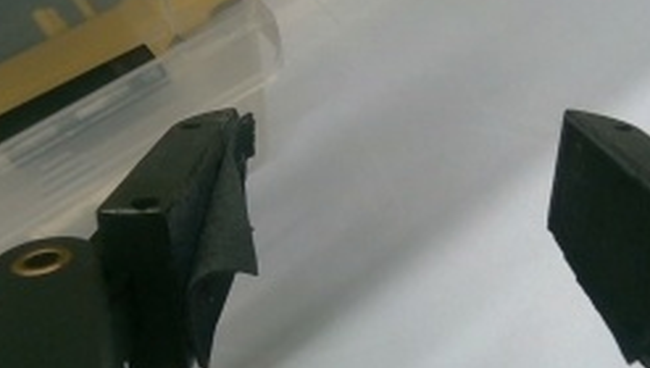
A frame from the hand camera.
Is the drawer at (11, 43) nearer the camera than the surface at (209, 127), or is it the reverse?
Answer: the surface at (209, 127)
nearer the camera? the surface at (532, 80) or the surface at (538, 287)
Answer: the surface at (538, 287)
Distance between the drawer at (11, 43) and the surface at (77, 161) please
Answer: 8.1 centimetres
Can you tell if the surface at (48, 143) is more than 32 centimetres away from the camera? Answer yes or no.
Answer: no
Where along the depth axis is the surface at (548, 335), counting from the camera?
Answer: 20.7 centimetres
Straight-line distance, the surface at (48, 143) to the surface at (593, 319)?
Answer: 19.1 centimetres
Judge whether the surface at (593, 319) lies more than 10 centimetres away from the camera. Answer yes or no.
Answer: yes
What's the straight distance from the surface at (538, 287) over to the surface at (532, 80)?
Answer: 9.7 centimetres
